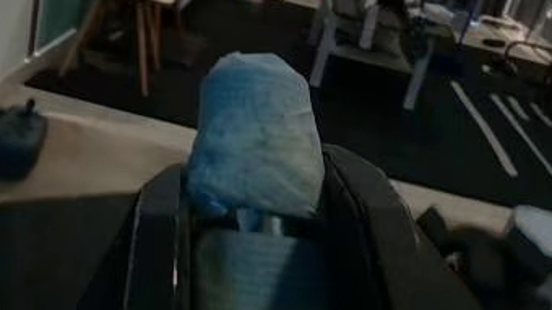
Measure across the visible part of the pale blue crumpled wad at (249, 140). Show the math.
Actual size ~ 1.9 cm
Opposite edges: (197, 131), (322, 153)
Size in pixels = sqrt((322 - 197)**2 + (153 - 131)**2) = 127 px
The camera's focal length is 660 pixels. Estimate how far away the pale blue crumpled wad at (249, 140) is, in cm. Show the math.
Depth = focal length * actual size / size in pixels = 660 * 1.9 / 127 = 9.9 cm
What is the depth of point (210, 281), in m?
0.085
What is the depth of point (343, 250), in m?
0.086
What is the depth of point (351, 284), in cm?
8.1
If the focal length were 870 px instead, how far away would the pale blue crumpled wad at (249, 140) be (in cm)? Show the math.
Depth = focal length * actual size / size in pixels = 870 * 1.9 / 127 = 13.0 cm
